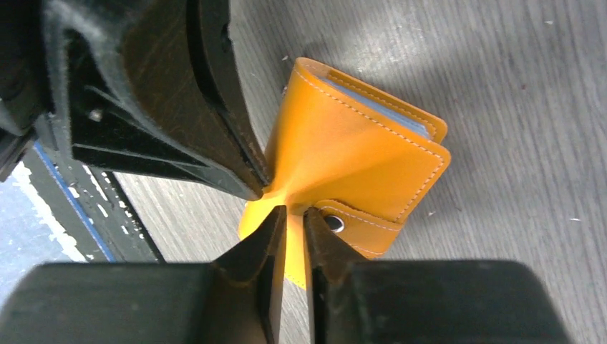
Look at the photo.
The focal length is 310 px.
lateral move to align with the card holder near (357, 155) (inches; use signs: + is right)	1
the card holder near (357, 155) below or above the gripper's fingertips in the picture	above
